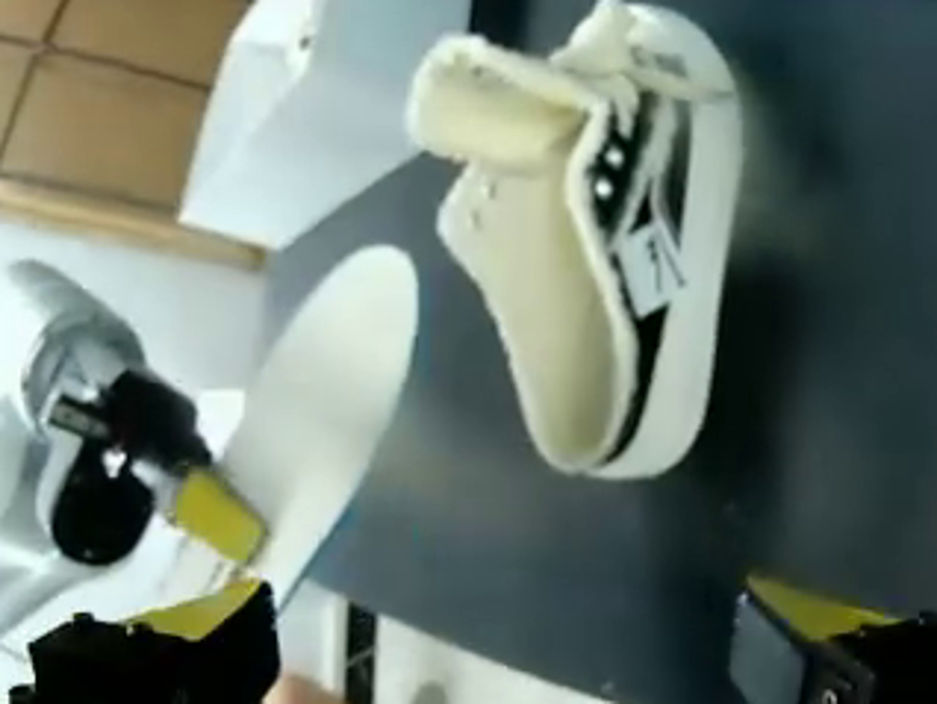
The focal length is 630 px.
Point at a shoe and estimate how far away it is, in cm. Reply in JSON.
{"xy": [587, 213], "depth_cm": 22.5}
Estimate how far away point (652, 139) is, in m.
0.257
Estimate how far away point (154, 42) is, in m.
1.242
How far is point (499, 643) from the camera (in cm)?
35.8
